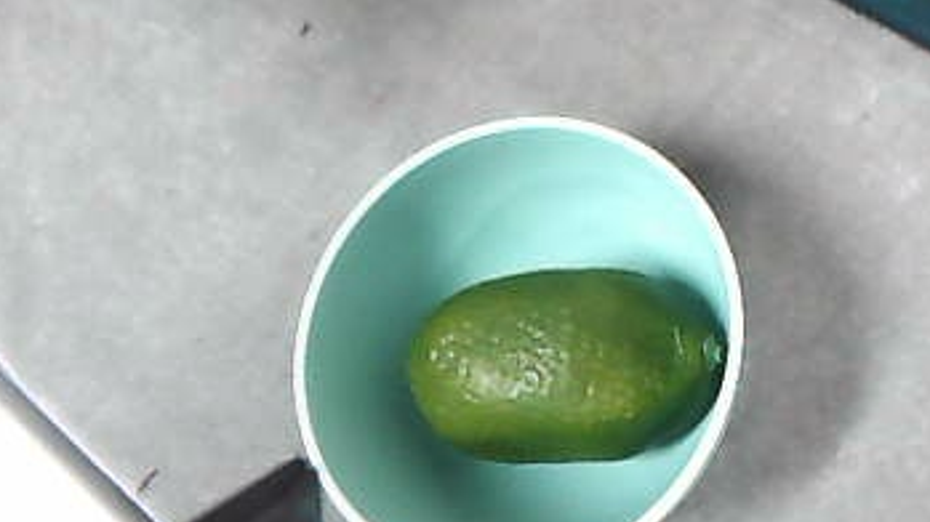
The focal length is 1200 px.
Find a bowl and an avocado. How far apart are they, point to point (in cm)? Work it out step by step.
Bowl: pixel (371, 294), depth ≈ 33.2 cm
Avocado: pixel (566, 360), depth ≈ 30.0 cm
Gap in the image plane ≈ 5.8 cm
Depth gap = 33.2 − 30.0 = 3.2 cm
Straight-line distance = √(gap in the image plane² + depth gap²) = √(5.8² + 3.2²) = 6.6 cm
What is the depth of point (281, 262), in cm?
39.3
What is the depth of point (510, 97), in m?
0.391
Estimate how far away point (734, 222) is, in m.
0.357
